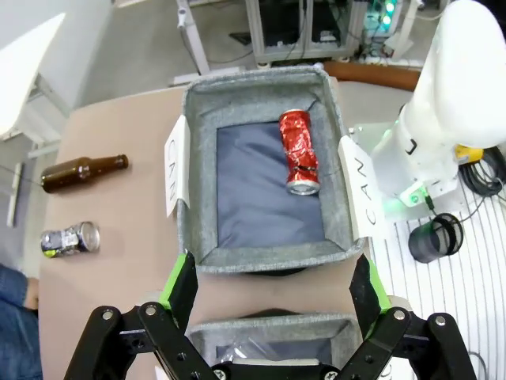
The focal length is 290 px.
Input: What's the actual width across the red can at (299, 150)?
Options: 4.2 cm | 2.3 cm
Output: 4.2 cm
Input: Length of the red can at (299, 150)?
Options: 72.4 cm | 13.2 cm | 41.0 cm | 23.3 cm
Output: 13.2 cm
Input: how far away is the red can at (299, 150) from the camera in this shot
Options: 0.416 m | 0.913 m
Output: 0.416 m
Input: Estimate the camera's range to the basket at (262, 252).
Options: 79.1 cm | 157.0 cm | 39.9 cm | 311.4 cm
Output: 39.9 cm
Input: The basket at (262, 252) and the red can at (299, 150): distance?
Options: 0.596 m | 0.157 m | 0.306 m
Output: 0.157 m
